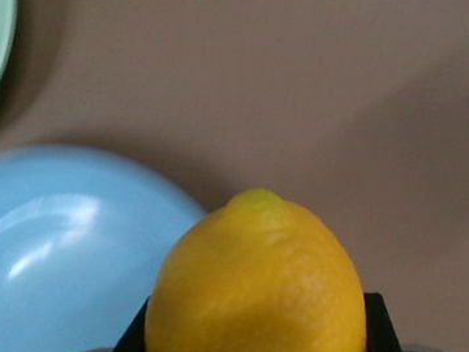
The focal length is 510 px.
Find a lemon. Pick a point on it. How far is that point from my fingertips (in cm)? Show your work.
Where the fingertips would meet: pixel (264, 314), depth ≈ 16.4 cm
Lemon: pixel (255, 334), depth ≈ 11.0 cm
Ahead = object depth − fingertip depth = 11.0 − 16.4 = -5.4 cm
Right of the fingertips ≈ 0.2 cm
Down from the fingertips ≈ -1.5 cm
Distance = √(ahead² + right² + down²) = √((-5.4)² + 0.2² + (-1.5)²) = 5.6 cm
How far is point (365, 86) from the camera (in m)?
0.26
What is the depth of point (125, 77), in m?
0.26
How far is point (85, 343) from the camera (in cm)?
26.3
